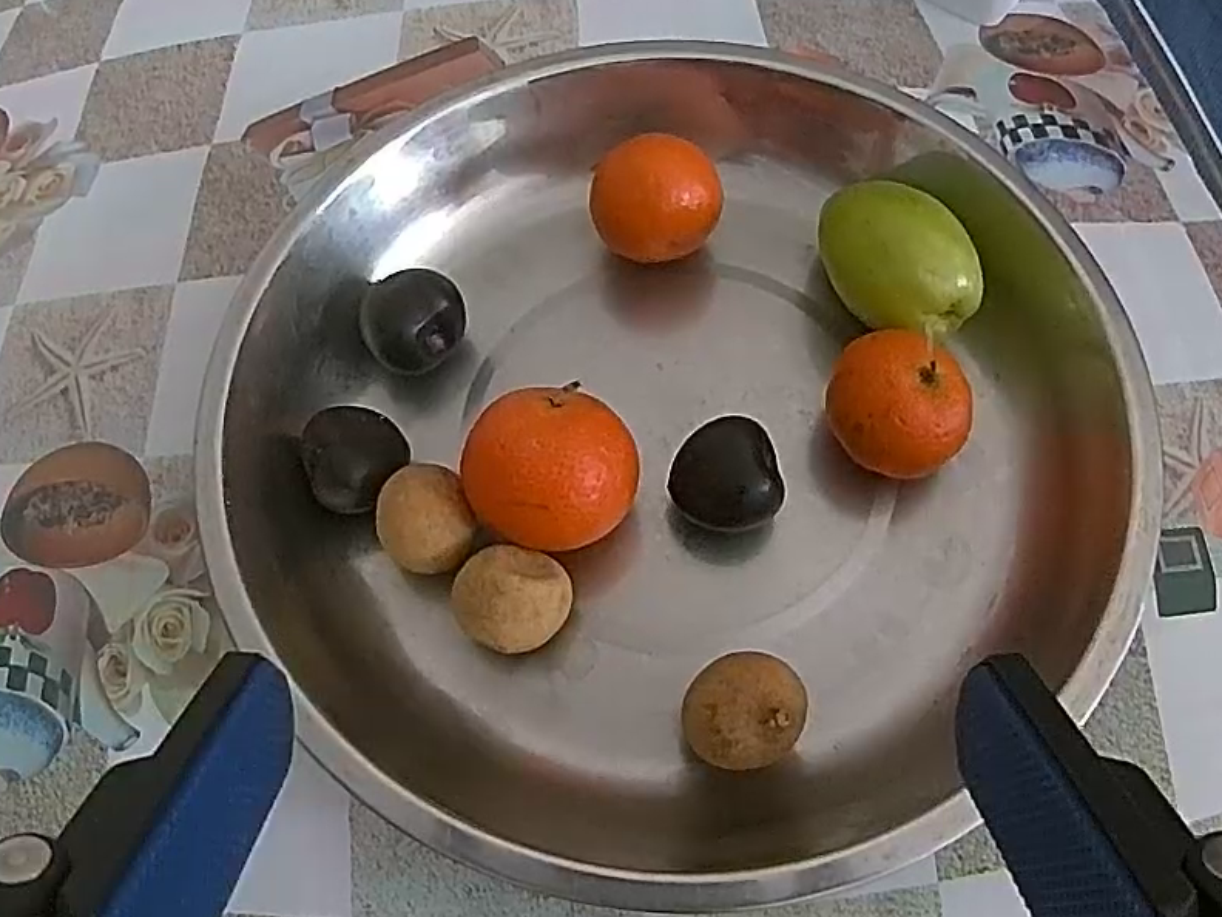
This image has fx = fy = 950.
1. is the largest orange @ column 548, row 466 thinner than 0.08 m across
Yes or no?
Yes
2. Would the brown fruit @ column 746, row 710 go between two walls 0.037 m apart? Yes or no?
Yes
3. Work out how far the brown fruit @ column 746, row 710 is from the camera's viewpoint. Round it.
Around 0.19 m
